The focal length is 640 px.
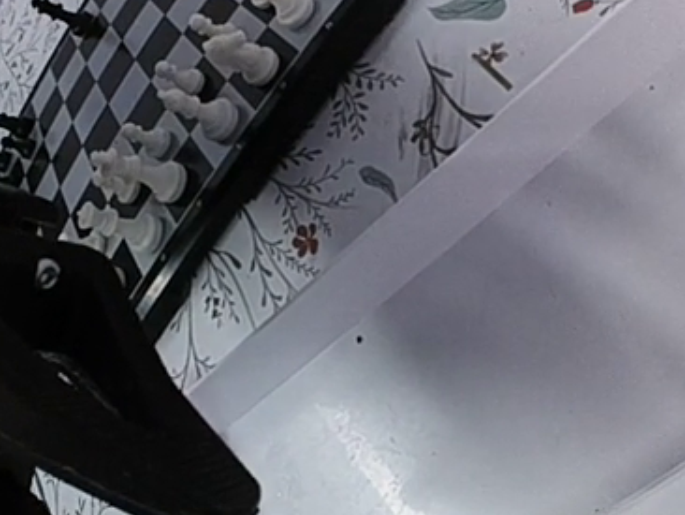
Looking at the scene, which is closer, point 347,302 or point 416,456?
point 416,456

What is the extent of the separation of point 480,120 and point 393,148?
0.036 metres

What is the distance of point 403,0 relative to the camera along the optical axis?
9.79 inches

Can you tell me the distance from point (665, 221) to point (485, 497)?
98 millimetres

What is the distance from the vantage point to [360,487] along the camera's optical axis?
21.0cm

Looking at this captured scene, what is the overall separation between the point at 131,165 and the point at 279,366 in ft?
0.405

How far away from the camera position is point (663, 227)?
0.548ft

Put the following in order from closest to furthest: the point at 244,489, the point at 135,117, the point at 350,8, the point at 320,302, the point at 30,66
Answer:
the point at 244,489 < the point at 320,302 < the point at 350,8 < the point at 135,117 < the point at 30,66

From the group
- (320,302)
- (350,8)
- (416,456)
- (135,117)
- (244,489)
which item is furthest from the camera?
(135,117)

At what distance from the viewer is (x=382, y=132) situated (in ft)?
0.797

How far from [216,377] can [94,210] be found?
147 mm

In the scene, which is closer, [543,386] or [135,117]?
[543,386]

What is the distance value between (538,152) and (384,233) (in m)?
0.056

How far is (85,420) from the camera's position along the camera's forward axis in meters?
0.083

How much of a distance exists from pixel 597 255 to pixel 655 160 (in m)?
0.034

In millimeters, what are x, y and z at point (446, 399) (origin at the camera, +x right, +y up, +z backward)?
(33, -45, -199)

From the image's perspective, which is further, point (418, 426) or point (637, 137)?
point (418, 426)

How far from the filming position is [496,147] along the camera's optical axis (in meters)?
0.188

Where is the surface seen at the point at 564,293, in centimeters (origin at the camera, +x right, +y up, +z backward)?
(6.6, -1.0, -18.2)

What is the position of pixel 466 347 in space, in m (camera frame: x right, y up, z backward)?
(0.039, -0.028, -0.198)

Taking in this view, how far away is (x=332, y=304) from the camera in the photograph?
22.4cm

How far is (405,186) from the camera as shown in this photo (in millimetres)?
230

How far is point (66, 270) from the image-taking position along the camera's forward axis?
12.2cm
